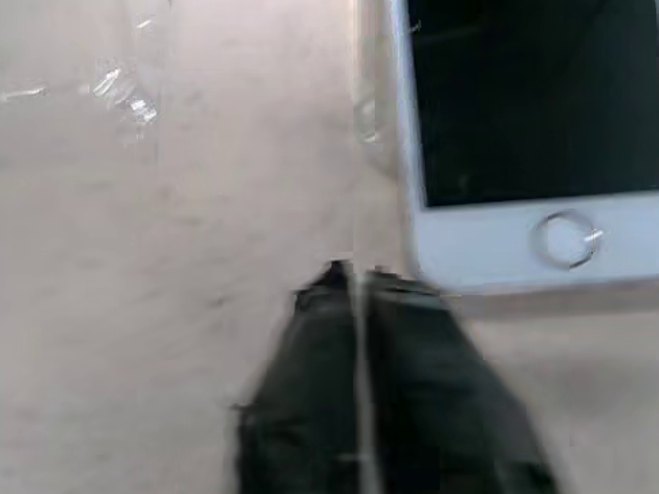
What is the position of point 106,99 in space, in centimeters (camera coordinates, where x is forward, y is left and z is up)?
(12.7, 5.4, 3.6)

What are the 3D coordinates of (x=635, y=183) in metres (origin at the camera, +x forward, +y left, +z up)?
(0.105, -0.059, 0.012)

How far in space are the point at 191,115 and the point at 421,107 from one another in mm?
54

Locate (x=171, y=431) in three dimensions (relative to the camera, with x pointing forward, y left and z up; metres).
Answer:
(0.117, 0.035, -0.041)

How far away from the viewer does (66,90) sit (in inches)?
5.03

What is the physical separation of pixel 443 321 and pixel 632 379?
5.8 cm

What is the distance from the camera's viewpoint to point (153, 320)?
0.395ft

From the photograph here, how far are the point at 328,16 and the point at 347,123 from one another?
2.7 centimetres

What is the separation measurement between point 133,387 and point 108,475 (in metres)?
0.020

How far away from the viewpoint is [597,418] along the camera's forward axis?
0.111 metres

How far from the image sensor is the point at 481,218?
104 millimetres

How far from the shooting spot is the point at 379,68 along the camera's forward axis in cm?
12.4

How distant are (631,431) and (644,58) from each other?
0.246 ft

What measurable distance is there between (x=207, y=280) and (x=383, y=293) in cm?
4.9

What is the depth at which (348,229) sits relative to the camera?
0.120m

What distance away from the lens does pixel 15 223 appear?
12.5 cm

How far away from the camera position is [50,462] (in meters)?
0.118

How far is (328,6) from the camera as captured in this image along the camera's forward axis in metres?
0.127

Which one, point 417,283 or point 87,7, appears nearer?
point 417,283
